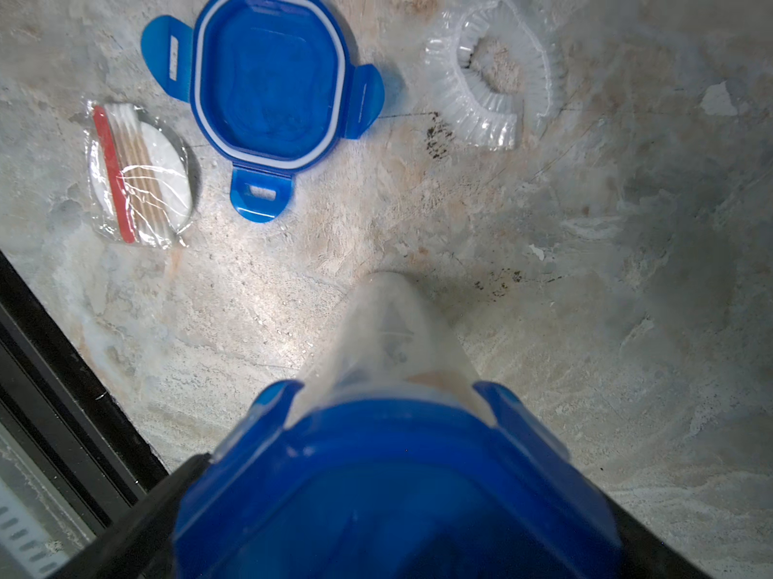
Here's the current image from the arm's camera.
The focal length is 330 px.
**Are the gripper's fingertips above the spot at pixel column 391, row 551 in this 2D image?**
Yes.

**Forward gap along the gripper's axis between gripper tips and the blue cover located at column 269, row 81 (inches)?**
Something like 5.4 in.

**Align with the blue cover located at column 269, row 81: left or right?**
Left.

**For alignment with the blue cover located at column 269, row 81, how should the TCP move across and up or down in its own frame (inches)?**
It's 2.1 in to the left and 4.0 in up in the gripper's frame.

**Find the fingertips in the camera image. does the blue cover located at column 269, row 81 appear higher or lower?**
In the camera image, the blue cover located at column 269, row 81 appears higher than the fingertips.

